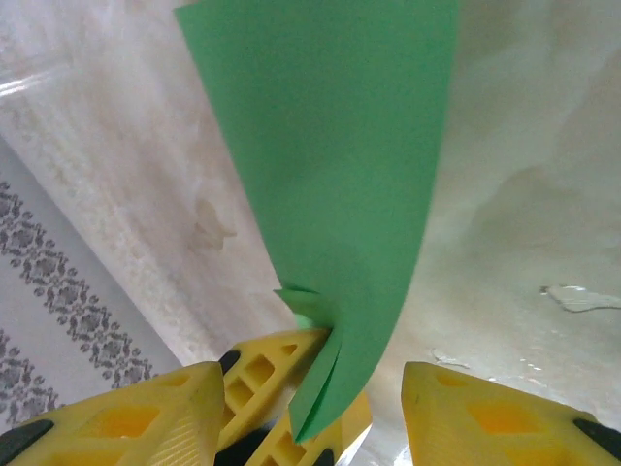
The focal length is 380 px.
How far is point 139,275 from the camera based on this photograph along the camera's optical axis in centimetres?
44.3

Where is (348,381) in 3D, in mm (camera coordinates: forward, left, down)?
(142, -14, 54)

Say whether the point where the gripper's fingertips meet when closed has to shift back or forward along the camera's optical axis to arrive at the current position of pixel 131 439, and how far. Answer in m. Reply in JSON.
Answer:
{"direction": "back", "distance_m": 0.034}

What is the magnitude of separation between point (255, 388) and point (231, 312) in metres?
0.118

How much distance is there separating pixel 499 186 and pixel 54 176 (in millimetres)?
527

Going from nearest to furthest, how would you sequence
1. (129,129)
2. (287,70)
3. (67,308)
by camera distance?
(287,70), (129,129), (67,308)

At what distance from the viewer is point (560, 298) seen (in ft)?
0.267

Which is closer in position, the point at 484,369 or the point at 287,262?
the point at 484,369

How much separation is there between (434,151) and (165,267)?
28.9cm

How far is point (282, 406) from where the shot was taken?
151mm

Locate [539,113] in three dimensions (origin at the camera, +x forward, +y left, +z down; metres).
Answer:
(0.064, -0.039, -0.021)

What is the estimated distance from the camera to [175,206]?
8.65 inches

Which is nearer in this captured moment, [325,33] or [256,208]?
[325,33]

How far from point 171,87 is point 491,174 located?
0.399 ft

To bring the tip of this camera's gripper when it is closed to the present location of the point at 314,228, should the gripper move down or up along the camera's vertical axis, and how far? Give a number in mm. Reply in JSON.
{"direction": "up", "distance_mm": 38}

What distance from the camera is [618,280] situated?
0.232 ft

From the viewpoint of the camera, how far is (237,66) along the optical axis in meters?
0.109

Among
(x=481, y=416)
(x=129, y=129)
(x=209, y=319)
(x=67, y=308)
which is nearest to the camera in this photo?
(x=481, y=416)

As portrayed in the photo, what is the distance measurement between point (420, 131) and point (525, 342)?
0.194 ft

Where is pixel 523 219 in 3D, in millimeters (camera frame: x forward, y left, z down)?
(77, -43, -4)

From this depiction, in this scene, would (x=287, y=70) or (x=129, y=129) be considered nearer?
(x=287, y=70)

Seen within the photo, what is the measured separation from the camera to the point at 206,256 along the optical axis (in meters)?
0.232

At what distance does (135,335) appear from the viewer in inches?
26.77

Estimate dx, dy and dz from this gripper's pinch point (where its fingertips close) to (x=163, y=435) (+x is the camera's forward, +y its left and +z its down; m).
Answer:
(-0.034, 0.024, -0.004)

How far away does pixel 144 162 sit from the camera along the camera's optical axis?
0.703ft

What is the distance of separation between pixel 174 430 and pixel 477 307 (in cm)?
7.7

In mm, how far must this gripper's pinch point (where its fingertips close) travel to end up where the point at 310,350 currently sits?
56
